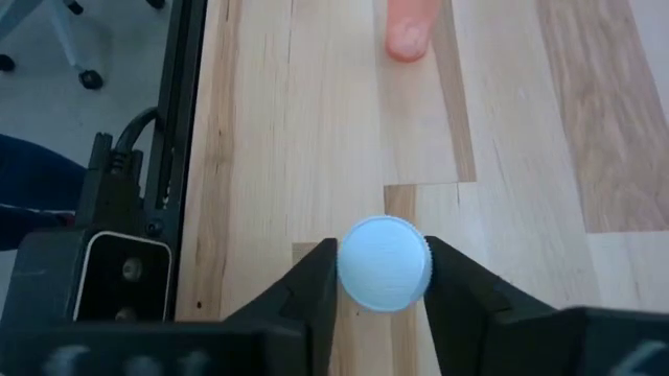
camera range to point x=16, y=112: 122.8 cm.
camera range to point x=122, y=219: 13.6 cm.
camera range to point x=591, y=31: 17.2 cm.
